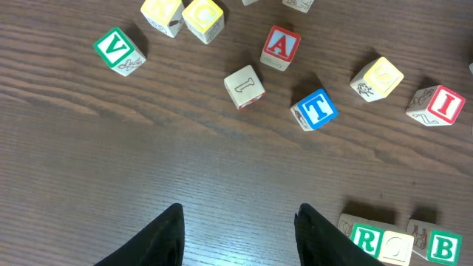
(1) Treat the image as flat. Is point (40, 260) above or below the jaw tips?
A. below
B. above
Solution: A
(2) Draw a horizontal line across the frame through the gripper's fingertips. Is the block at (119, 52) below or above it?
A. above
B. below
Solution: A
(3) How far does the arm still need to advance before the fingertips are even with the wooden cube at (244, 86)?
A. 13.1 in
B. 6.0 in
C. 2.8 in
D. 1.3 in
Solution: B
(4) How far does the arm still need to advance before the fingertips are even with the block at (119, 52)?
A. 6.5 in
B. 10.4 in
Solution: A
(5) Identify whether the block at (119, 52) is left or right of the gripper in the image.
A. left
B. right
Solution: A
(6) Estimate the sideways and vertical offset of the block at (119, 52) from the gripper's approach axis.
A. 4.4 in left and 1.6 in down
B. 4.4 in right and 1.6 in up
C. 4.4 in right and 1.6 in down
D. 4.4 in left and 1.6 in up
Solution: D
